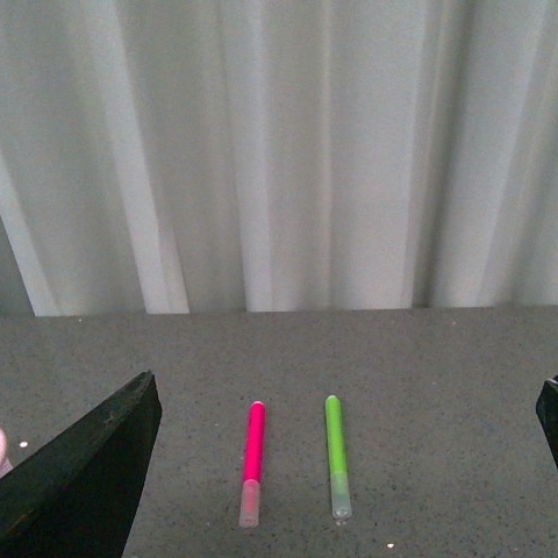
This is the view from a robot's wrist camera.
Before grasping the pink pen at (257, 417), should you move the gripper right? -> no
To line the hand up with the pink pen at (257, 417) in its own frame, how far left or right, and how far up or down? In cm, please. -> 5.5 centimetres to the left, then 28.2 centimetres down
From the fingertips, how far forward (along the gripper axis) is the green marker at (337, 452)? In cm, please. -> 21.6 centimetres
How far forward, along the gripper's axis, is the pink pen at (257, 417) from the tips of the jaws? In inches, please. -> 10.3 inches
